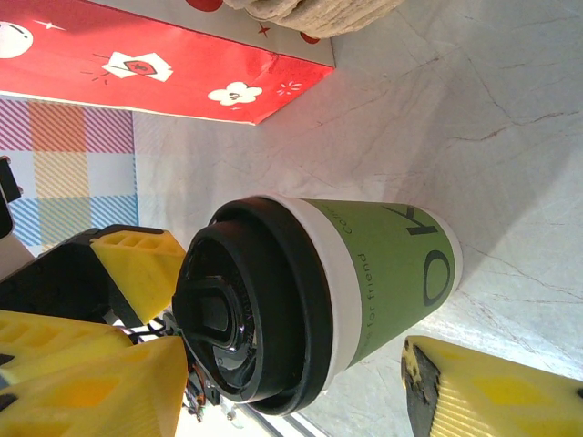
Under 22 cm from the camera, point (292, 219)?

Yes.

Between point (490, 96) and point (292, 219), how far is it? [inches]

Roughly 5.0 in.

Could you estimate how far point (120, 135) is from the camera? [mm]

Roughly 739 mm.

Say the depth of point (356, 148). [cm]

Roughly 24.8 cm.

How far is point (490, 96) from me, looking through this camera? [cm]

Roughly 17.6 cm.

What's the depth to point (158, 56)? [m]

Roughly 0.204 m.

